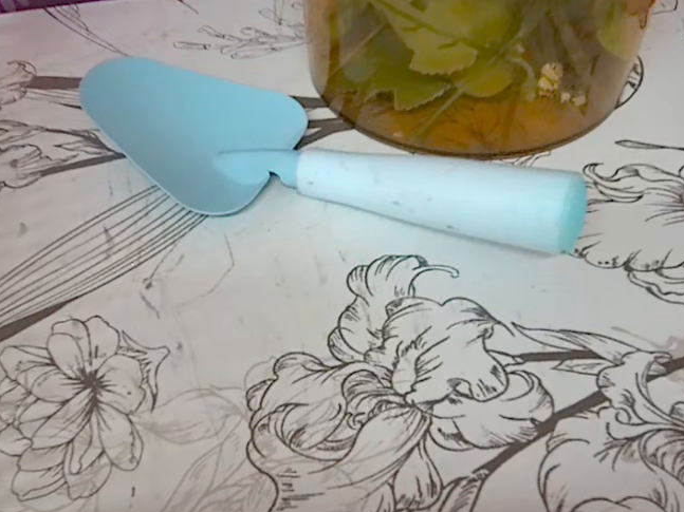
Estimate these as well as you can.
**farther from camera: the surface at [172, 454] or the surface at [368, 145]?**
the surface at [368, 145]

**Quick one: the surface at [375, 219] or the surface at [5, 113], which is farther out from the camera?**
the surface at [5, 113]

**How far away from the viewer does the surface at [326, 101] sit? (Unit: mm)**
323 mm

**depth from camera for the surface at [11, 10]
(Unit: mm)**
416 mm

**Tell me how far into the scene the surface at [89, 282] sits, measured from the camera. (Unit: mm)**
252 mm

**Tell me how far it is between the surface at [172, 454] and the surface at [375, 219]. (Unit: mm)**
114 mm

